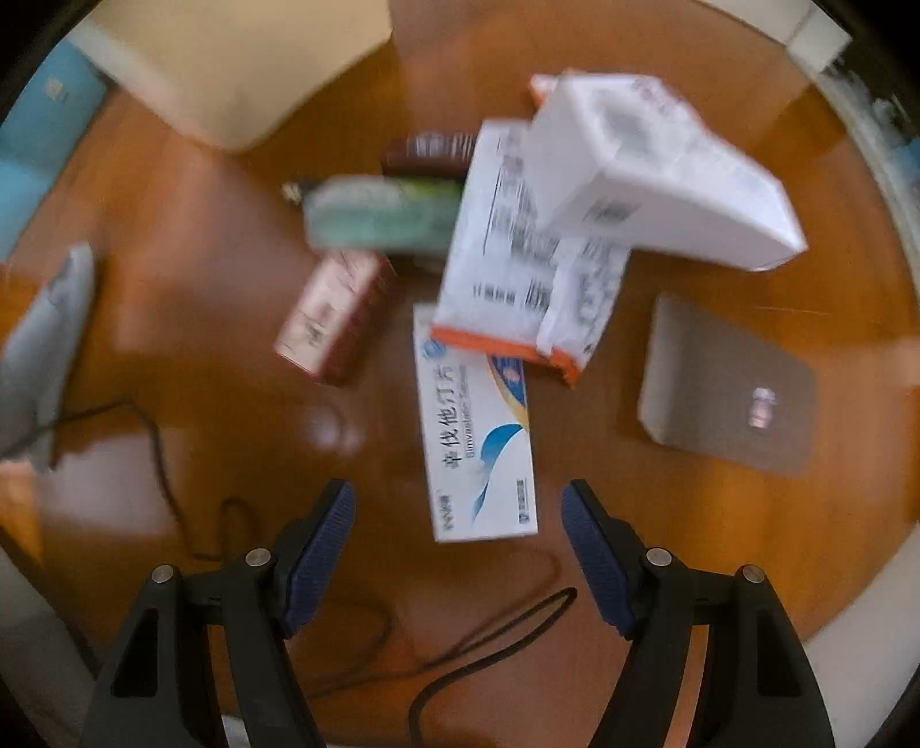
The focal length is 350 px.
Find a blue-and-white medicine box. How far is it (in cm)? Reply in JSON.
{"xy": [478, 438], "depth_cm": 16.6}
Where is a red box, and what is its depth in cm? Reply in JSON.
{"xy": [334, 317], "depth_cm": 14.1}
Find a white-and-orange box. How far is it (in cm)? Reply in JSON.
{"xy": [518, 259], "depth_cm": 11.9}
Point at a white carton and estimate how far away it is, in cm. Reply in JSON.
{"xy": [662, 173], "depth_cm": 7.5}
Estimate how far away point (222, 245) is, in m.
0.176
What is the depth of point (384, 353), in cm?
17.0
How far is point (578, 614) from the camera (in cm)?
16.0
